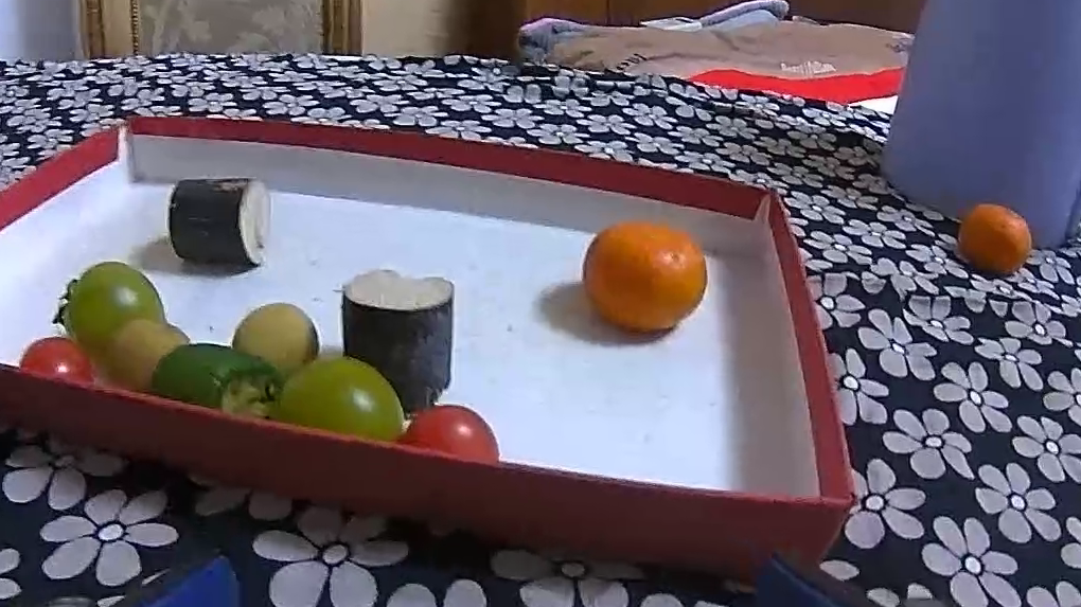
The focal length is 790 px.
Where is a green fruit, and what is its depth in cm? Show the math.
Position in the image: (339, 394)
Edges: (284, 384), (401, 406)
Size in the image = sqrt((401 - 284)^2 + (406 - 384)^2) = 119 px
Physical size: about 3.2 cm
Distance from the camera = focal length * physical size / size in the image = 790 * 3.2 / 119 = 21.2 cm
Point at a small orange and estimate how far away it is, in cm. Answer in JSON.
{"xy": [993, 236], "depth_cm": 36.2}
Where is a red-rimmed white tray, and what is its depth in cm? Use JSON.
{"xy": [692, 446], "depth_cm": 23.6}
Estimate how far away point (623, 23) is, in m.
1.307
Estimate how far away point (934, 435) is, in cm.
24.5
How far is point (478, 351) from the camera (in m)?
0.269
